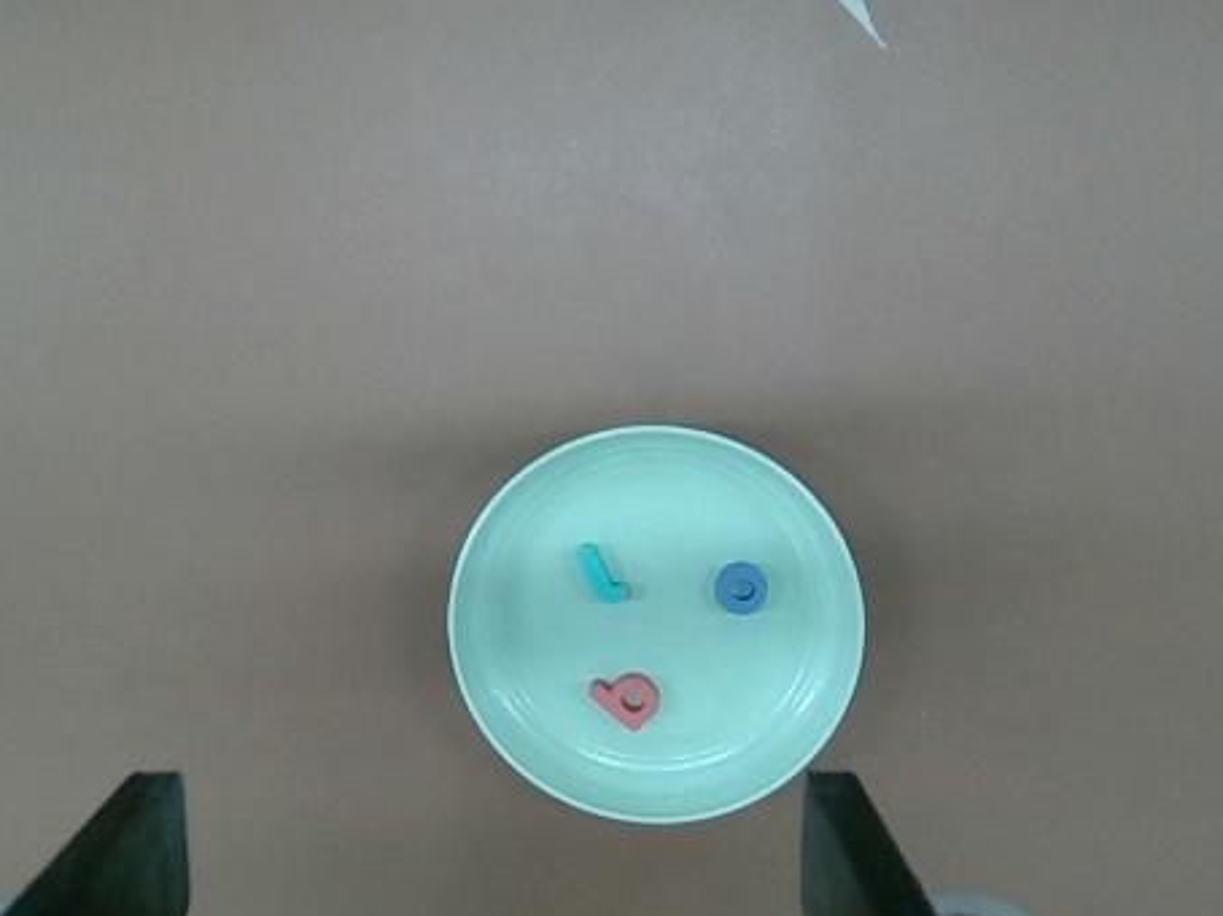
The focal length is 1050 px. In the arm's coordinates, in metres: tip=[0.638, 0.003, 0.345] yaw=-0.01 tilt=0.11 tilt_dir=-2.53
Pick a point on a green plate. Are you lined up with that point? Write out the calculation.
Green plate: pixel (534, 717)
Going straight down, the gripper lands at: (608, 416)
Gap right in the image ≈ -0.038 m
Gap up in the image ≈ -0.149 m
Image right, in the arm's axes = (cos(yaw), sin(yaw)) = (cos(-0.01), sin(-0.01)) = (1.000, -0.010)
Image up, in the arm's axes = (-sin(yaw), cos(yaw)) = (0.010, 1.000)
Move = gap right · image right + gap up · image up = -0.038 · (1.000, -0.010) + (-0.149) · (0.010, 1.000) = (-0.039, -0.149) m
Target = tip + move = (0.638, 0.003) + (-0.039, -0.149) = (0.599, -0.146) m
Length of the move = √((-0.039)² + (-0.149)²) = 0.154 m
Lined up (within 0.02 m)? 0.154 ≥ 0.02, so no
